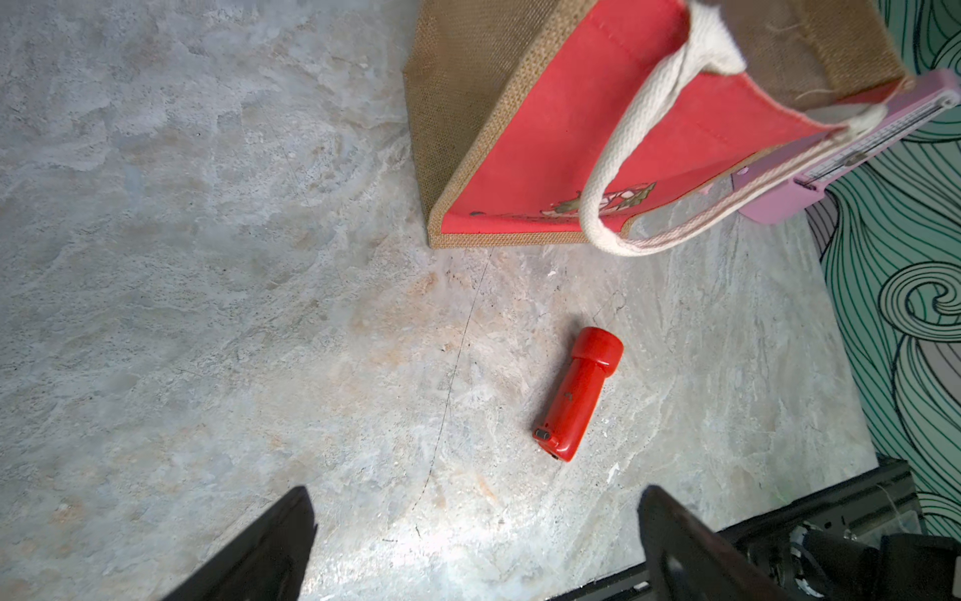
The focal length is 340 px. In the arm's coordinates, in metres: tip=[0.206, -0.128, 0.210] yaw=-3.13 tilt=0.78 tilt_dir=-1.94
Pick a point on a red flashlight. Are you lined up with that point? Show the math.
Red flashlight: pixel (598, 349)
Going straight down, the gripper lands at: (391, 430)
Offset right in the image ≈ 0.185 m
Offset up in the image ≈ 0.065 m
Image right, in the arm's axes = (cos(yaw), sin(yaw)) = (cos(-3.13), sin(-3.13)) = (-1.000, -0.012)
Image up, in the arm's axes = (-sin(yaw), cos(yaw)) = (0.012, -1.000)
Move = offset right · image right + offset up · image up = 0.185 · (-1.000, -0.012) + 0.065 · (0.012, -1.000) = (-0.184, -0.067) m
New position = tip + move = (0.206, -0.128) + (-0.184, -0.067) = (0.022, -0.195) m
Distance to move = √((-0.184)² + (-0.067)²) = 0.196 m
Lined up (within 0.02 m)? 0.196 ≥ 0.02, so no
